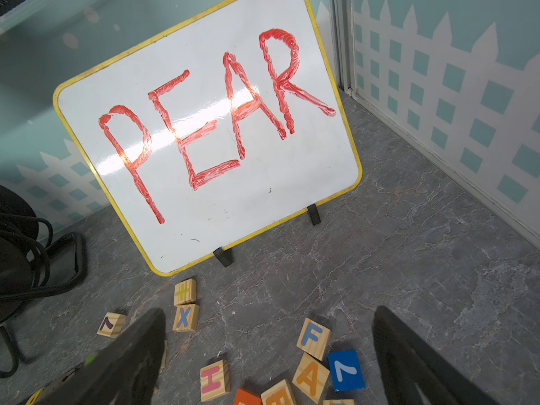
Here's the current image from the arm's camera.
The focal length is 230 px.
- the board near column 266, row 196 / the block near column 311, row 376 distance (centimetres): 21.1
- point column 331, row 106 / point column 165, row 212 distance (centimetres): 28.0
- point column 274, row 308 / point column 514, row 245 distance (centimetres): 28.9
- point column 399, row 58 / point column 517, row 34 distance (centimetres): 18.5
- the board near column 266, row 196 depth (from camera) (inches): 13.5
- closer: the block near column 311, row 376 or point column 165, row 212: block near column 311, row 376
